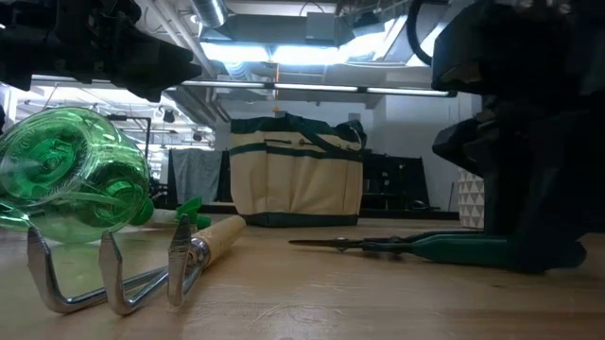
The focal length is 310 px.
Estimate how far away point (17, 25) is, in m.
0.343
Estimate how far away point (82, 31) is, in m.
0.277
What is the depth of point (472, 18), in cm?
16.2
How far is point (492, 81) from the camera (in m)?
0.184
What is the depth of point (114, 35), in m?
0.319
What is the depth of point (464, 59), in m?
0.161
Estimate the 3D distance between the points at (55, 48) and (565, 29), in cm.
44.8
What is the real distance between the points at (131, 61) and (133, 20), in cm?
10.5
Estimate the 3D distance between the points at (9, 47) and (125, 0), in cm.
13.2
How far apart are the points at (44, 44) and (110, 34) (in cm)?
8.6
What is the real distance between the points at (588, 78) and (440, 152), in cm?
11.5
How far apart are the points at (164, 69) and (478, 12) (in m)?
0.361
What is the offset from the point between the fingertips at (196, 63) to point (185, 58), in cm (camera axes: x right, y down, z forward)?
-0.4, 0.2, -2.4
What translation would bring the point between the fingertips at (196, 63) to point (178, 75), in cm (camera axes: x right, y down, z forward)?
-2.9, 0.8, 1.7
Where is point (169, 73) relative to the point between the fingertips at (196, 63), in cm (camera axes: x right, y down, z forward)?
-4.0, 0.6, 1.8
